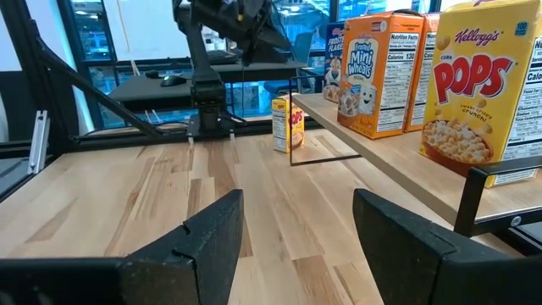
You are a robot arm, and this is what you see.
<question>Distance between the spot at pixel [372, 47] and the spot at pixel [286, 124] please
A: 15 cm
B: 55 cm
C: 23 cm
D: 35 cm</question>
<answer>D: 35 cm</answer>
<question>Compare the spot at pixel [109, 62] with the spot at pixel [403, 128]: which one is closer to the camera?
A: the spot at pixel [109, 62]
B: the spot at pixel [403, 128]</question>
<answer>B: the spot at pixel [403, 128]</answer>
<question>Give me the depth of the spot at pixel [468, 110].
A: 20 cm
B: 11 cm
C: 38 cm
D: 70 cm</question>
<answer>A: 20 cm</answer>
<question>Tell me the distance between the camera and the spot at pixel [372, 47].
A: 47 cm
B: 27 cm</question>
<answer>B: 27 cm</answer>
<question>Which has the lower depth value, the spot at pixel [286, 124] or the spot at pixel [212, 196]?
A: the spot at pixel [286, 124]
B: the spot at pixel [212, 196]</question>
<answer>B: the spot at pixel [212, 196]</answer>
